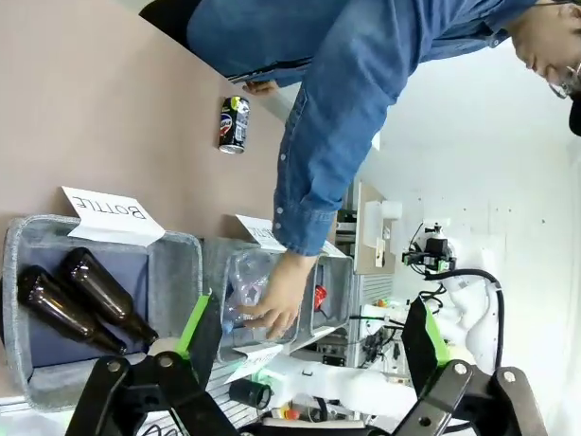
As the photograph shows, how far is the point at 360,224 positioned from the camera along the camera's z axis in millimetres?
2060

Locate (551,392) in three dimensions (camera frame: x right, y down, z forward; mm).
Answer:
(2718, 1800, 2489)

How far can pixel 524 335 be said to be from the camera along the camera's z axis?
2811mm

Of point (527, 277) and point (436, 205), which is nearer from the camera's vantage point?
point (527, 277)

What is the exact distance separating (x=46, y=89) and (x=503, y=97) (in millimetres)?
3095

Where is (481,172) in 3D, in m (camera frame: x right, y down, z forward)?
(2.093, -0.499, 3.363)

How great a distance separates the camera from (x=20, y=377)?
258mm

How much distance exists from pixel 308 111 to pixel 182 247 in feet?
0.920

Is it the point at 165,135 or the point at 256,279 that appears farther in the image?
the point at 256,279

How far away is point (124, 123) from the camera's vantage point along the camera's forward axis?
1.578 ft

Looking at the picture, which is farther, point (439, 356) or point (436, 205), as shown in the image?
point (436, 205)

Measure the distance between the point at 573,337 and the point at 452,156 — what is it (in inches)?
95.49

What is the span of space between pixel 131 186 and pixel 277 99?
228.7 cm

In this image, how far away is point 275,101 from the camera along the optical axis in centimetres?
258.8

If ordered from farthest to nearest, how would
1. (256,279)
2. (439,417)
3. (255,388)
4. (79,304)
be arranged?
(255,388)
(256,279)
(79,304)
(439,417)

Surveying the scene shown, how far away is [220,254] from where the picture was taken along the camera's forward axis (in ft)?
1.909

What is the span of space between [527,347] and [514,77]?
2595 mm

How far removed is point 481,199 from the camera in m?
3.320

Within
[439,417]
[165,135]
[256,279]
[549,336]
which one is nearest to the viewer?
[439,417]

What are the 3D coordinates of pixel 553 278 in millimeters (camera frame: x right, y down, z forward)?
(2702, 606, 2770)

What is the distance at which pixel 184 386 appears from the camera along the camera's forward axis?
0.290ft

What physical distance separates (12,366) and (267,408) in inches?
36.55

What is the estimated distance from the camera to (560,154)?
293.1 centimetres
